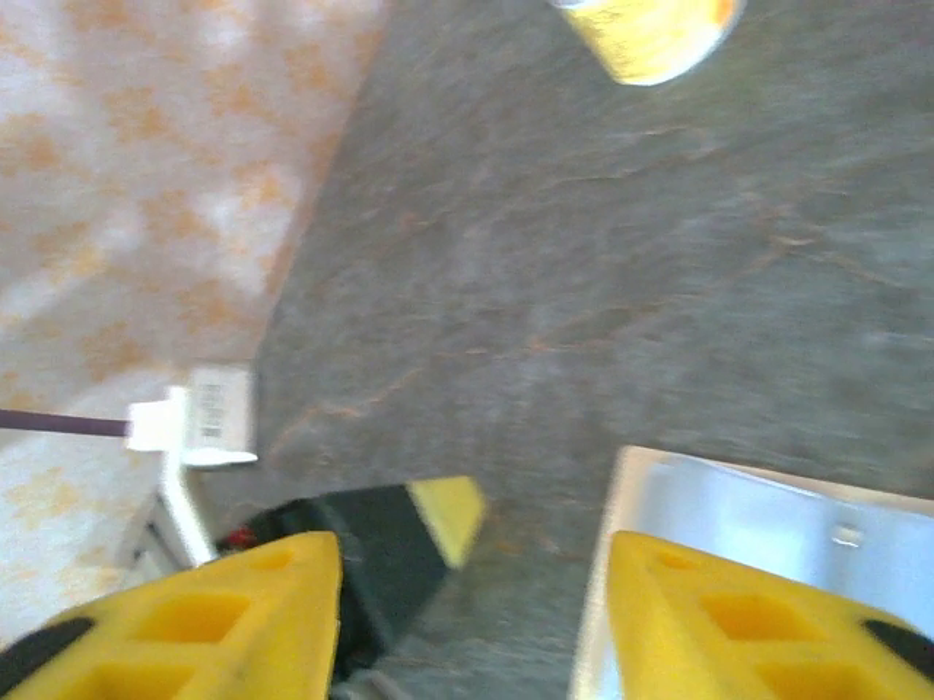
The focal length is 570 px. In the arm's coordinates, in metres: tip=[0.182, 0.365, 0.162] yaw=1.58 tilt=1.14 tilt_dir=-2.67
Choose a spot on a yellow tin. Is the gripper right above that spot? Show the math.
Yellow tin: at (642, 29)
Where the gripper would land: (782, 603)
Offset right in the picture ≈ 0.010 m (measured in the arm's xy plane; from this camera angle, the point appears left of the landing spot)
Offset up in the picture ≈ 0.251 m
Picture right, in the arm's axes = (cos(yaw), sin(yaw)) = (cos(1.58), sin(1.58)) = (-0.009, 1.000)
Picture up, in the arm's axes = (-sin(yaw), cos(yaw)) = (-1.000, -0.009)
Move = offset right · picture right + offset up · picture up = 0.010 · (-0.009, 1.000) + 0.251 · (-1.000, -0.009) = (-0.251, 0.008) m
Goal = tip + move = (0.182, 0.365) + (-0.251, 0.008) = (-0.069, 0.373) m
Distance to move = √((-0.251)² + 0.008²) = 0.251 m
Lined up (within 0.02 m)? 0.251 ≥ 0.02, so no
